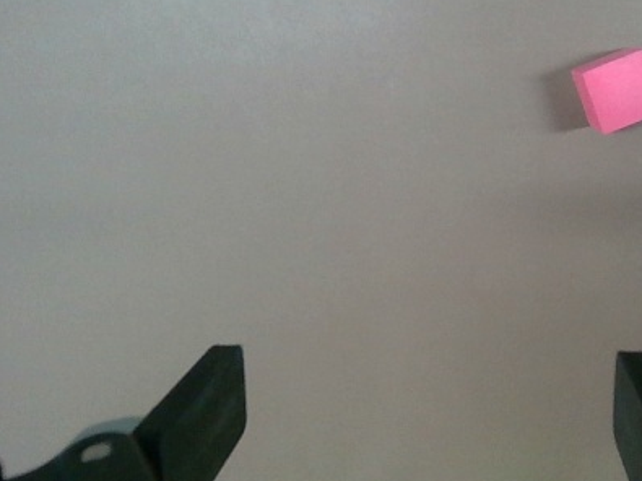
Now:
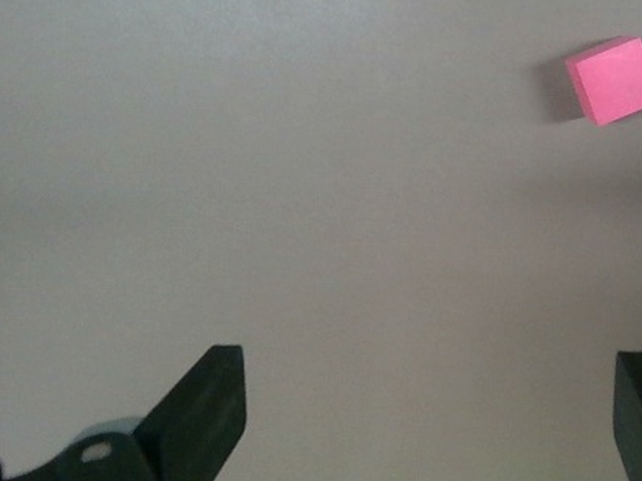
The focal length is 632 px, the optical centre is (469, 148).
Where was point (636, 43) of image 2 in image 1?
[641, 54]
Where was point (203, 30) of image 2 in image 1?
[219, 35]
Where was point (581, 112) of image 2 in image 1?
[586, 121]
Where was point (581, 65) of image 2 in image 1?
[587, 75]
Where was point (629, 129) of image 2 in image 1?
[633, 138]
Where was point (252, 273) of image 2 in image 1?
[260, 275]
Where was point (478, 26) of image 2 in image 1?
[487, 36]
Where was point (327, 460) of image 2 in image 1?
[330, 463]
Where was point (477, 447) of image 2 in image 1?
[478, 452]
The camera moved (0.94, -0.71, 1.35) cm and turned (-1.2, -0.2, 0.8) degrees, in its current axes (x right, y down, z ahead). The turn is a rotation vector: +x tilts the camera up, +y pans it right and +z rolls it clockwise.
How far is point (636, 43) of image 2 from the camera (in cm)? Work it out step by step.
In image 1: (641, 54)
Lens distortion: small
Corrected for the turn = (641, 54) rotated by (1.2, 0.2, -0.8) degrees = (643, 38)
Parallax in x = 643 − 636 = 7 px, too small to triangulate
Estimated depth ≈ 53.4 cm
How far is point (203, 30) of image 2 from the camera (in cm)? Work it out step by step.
In image 1: (219, 35)
Lens distortion: small
Corrected for the turn = (219, 35) rotated by (1.2, 0.2, -0.8) degrees = (219, 25)
Parallax in x = 219 − 203 = 16 px
Pixels from centre = 219 − 469 = -250 px
Depth = (focal length × move right − pixels from centre × move ahead) ÷ parallax = (632 × 0.94 − (-250) × 1.35) ÷ 16 = (594.08 − (-337.5)) ÷ 16 = 931.58 ÷ 16 = 58.2 cm
